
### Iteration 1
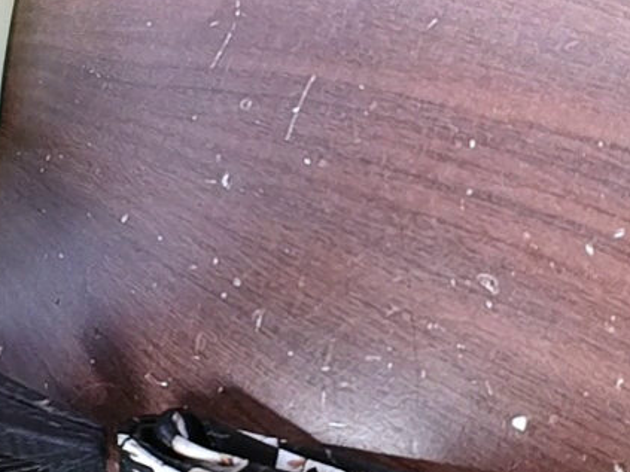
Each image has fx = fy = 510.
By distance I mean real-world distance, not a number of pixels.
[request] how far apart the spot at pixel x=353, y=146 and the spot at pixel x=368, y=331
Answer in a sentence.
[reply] The Euclidean distance from the spot at pixel x=353, y=146 to the spot at pixel x=368, y=331 measures 4 cm.
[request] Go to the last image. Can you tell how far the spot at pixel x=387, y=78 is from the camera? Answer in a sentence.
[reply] The spot at pixel x=387, y=78 is at a depth of 12 cm.
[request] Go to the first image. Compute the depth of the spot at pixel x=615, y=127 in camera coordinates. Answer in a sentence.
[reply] Measured from the camera, the spot at pixel x=615, y=127 is 9 cm away.

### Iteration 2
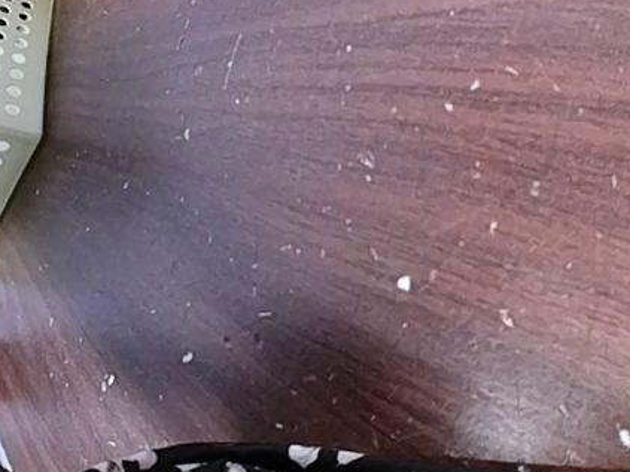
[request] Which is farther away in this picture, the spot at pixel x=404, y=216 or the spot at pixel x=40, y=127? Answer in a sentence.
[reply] Of the spot at pixel x=404, y=216 and the spot at pixel x=40, y=127, the one sitting further away is the spot at pixel x=40, y=127.
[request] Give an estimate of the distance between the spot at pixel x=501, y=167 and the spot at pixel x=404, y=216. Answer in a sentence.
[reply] The vector from the spot at pixel x=501, y=167 to the spot at pixel x=404, y=216 has a length of 2 cm.

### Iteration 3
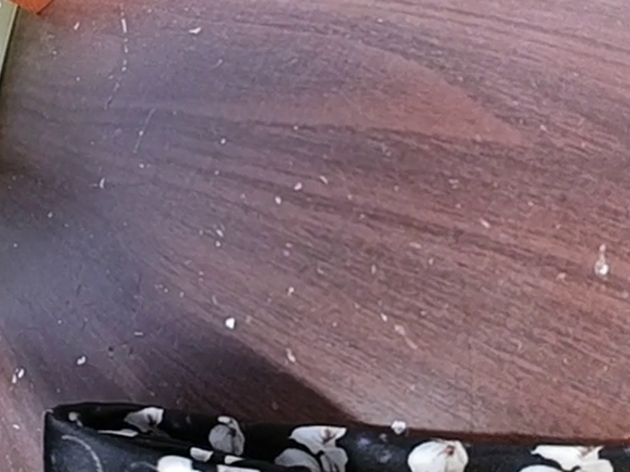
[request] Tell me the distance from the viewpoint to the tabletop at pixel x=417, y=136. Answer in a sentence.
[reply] Relative to the camera, the tabletop at pixel x=417, y=136 sits at a depth of 12 cm.
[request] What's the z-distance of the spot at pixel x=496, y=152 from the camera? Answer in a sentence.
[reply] The spot at pixel x=496, y=152 sits 11 cm from the camera.
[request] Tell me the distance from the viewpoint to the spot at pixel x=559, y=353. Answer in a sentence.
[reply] The camera's distance to the spot at pixel x=559, y=353 comes out to 9 cm.

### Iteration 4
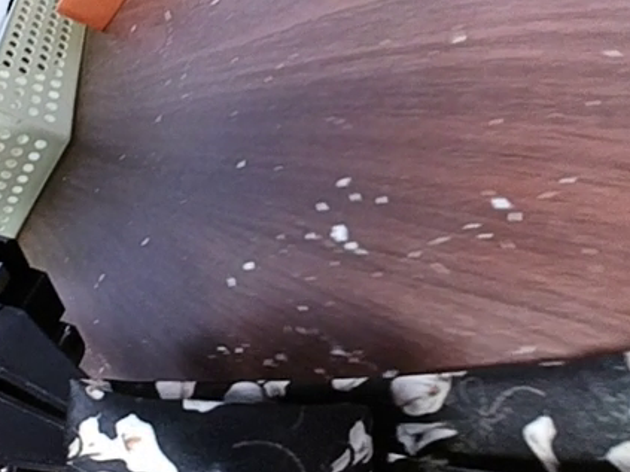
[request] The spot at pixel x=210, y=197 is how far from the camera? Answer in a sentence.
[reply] The z-distance from the camera to the spot at pixel x=210, y=197 is 20 cm.
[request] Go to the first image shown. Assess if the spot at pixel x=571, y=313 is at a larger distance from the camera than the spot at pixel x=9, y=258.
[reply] No.
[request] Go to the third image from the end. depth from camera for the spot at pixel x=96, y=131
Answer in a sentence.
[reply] Looking through the camera, the spot at pixel x=96, y=131 is about 21 cm away.
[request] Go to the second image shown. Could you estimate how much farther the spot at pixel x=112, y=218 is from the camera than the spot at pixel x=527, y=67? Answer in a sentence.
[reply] Taking the spot at pixel x=527, y=67 as the reference, the spot at pixel x=112, y=218 is farther away by 10 cm.
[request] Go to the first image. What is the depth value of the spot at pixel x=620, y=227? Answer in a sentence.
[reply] The range from the camera to the spot at pixel x=620, y=227 is 9 cm.
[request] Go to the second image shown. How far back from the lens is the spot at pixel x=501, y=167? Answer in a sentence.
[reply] From the lens, the spot at pixel x=501, y=167 is about 9 cm away.
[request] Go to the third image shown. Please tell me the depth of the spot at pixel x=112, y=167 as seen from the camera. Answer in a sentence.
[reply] The distance from the camera to the spot at pixel x=112, y=167 is 19 cm.
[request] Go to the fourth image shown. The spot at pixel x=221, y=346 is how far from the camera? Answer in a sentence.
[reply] The spot at pixel x=221, y=346 has a depth from the camera of 17 cm.
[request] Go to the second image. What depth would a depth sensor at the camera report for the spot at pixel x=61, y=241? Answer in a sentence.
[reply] The spot at pixel x=61, y=241 appears at a camera distance of 22 cm.
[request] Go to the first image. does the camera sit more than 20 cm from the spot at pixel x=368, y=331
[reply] No.
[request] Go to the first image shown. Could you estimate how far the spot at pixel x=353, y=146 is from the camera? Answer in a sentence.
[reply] The spot at pixel x=353, y=146 sits 12 cm from the camera.
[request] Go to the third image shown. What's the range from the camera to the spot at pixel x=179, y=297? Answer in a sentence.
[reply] The camera's distance to the spot at pixel x=179, y=297 comes out to 15 cm.
